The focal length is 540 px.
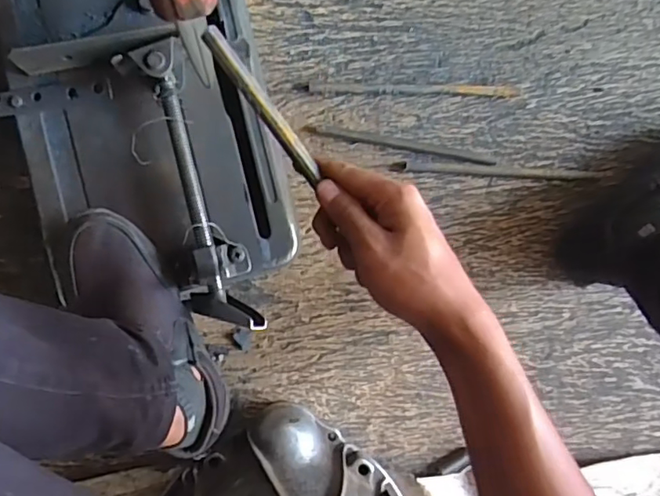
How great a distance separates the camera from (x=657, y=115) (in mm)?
682

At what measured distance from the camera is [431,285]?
1.020 feet

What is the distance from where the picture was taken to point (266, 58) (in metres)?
0.65

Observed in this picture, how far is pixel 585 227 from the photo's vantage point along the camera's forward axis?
0.70 meters

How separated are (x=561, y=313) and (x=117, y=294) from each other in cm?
51.4

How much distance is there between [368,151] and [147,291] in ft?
1.00

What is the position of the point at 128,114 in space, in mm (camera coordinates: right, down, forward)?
(-207, -137, 559)

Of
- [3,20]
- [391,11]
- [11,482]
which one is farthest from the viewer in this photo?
[391,11]

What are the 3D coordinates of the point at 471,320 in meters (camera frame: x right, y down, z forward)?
(0.080, 0.041, 0.305)

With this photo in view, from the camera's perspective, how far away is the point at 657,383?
683 mm

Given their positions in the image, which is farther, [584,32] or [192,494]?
[584,32]

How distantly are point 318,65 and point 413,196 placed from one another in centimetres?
37.5

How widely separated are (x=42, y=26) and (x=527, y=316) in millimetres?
632

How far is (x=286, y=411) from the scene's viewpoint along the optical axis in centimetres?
60.8

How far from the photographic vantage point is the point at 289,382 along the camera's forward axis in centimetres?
64.9

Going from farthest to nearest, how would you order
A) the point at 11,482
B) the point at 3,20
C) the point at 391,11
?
1. the point at 391,11
2. the point at 3,20
3. the point at 11,482

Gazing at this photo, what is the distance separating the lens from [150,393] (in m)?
0.46

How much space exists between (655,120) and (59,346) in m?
0.71

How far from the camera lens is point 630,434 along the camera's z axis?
678 millimetres

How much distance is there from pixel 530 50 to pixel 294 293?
416 millimetres

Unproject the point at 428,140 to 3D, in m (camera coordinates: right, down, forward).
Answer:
(0.120, -0.131, 0.661)

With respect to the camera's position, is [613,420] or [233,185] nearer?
[233,185]

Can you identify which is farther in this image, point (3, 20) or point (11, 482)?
point (3, 20)
